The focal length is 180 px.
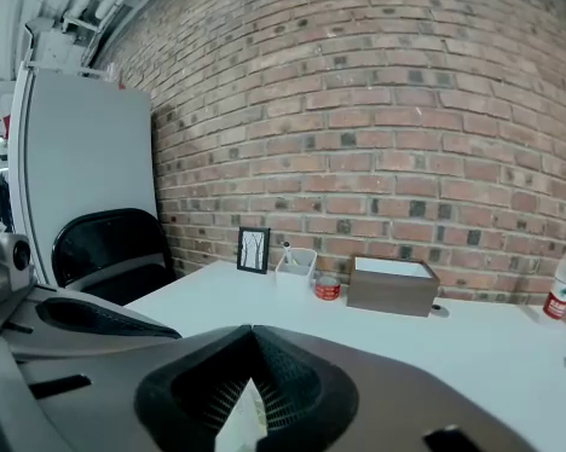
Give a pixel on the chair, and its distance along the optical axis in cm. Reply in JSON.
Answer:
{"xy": [108, 243], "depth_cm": 45.1}

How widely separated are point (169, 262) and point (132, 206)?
301mm

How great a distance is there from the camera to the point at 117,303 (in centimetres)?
45.2

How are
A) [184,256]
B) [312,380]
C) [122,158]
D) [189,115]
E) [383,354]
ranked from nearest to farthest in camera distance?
[312,380] → [383,354] → [122,158] → [189,115] → [184,256]

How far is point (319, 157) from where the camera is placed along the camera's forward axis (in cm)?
49.8

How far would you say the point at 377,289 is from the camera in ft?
1.24

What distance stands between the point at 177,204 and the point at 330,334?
0.77m

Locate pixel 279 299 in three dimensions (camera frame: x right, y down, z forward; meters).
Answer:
(-0.005, 0.188, 0.446)

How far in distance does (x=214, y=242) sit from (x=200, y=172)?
0.939ft

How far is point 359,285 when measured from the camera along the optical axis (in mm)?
391

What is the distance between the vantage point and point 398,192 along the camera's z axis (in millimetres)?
442

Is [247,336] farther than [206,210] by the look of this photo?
No

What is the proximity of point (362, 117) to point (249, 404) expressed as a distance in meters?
0.62

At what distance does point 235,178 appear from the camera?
60.5 centimetres

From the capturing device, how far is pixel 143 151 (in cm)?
60.6

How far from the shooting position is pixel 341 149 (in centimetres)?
47.3

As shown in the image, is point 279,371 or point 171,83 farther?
point 171,83

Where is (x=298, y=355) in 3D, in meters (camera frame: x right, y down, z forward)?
(0.008, 0.053, 0.065)
